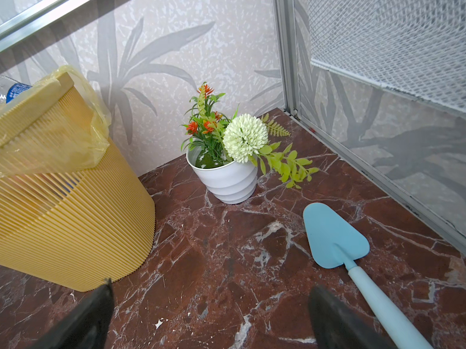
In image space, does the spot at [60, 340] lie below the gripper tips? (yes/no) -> Yes
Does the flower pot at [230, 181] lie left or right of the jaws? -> right
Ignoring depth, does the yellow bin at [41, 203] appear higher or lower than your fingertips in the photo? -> Higher
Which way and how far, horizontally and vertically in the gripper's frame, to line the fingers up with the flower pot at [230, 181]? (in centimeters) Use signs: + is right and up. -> (4.1, -7.0)
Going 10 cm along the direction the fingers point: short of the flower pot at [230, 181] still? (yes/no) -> Yes
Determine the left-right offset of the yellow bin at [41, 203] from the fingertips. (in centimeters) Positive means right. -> -20.0
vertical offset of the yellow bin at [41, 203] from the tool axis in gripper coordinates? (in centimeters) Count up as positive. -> -4.7
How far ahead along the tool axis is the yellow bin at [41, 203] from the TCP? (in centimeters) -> 14.7
